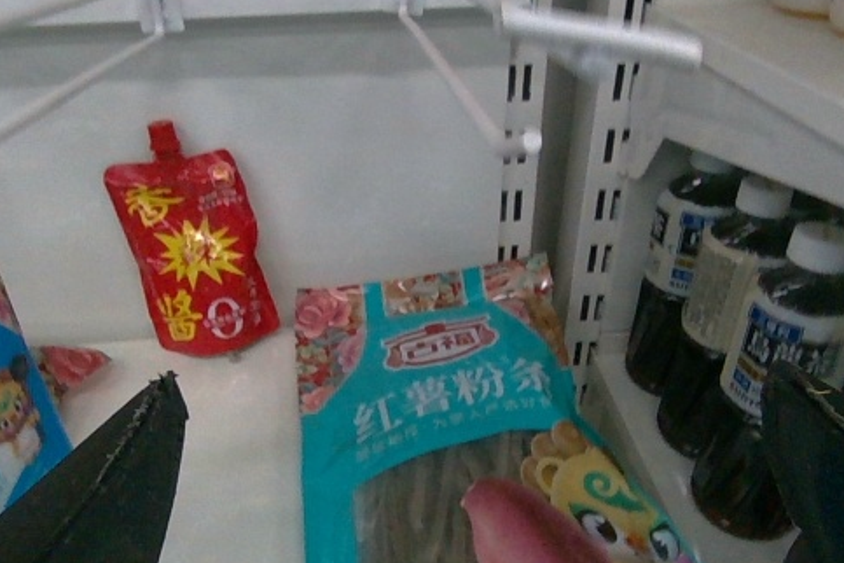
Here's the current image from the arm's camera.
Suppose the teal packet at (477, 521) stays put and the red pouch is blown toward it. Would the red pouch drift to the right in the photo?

yes

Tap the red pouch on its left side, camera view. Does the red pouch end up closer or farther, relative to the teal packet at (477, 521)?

closer

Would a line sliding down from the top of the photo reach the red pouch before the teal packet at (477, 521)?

yes

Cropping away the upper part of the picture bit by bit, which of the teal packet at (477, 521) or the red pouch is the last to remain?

the teal packet

